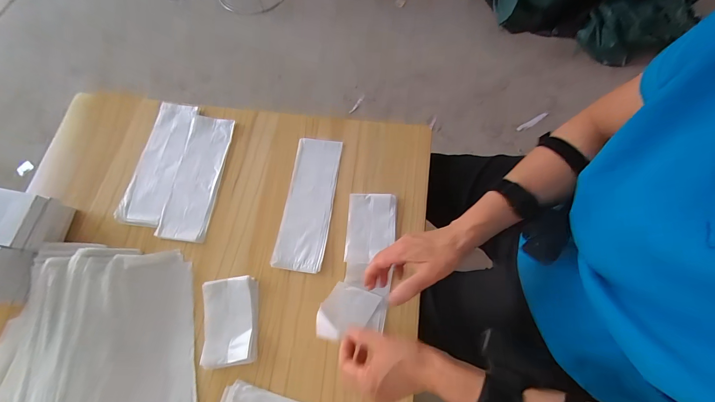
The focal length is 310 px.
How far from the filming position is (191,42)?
4.553ft

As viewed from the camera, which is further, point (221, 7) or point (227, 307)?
point (221, 7)

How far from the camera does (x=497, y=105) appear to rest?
1104 millimetres

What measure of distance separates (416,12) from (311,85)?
2.102ft

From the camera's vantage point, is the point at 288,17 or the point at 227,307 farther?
the point at 288,17

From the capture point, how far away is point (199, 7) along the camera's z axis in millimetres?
1272

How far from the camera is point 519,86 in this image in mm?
1119

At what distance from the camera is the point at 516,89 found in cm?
111.1

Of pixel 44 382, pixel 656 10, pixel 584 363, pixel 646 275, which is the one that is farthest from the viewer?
pixel 656 10

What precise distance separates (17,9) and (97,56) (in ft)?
0.858

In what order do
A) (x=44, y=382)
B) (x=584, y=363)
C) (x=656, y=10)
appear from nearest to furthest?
(x=584, y=363), (x=44, y=382), (x=656, y=10)

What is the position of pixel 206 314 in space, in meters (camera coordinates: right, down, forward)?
(-0.237, 0.179, 0.481)

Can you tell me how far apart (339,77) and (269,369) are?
962 millimetres

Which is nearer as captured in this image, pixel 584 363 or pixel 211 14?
pixel 584 363

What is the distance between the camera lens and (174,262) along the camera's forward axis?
51.5cm

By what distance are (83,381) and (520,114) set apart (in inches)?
51.06

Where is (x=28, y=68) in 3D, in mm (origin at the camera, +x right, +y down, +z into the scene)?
(-1407, -566, 1307)

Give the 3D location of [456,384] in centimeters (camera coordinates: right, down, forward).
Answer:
(10.2, 19.0, 31.6)

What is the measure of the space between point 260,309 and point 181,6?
4.624 ft

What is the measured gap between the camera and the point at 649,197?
0.262 meters

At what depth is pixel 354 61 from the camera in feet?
3.511

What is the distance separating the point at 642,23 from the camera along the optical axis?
102.2cm

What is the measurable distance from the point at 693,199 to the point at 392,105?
103.2 cm
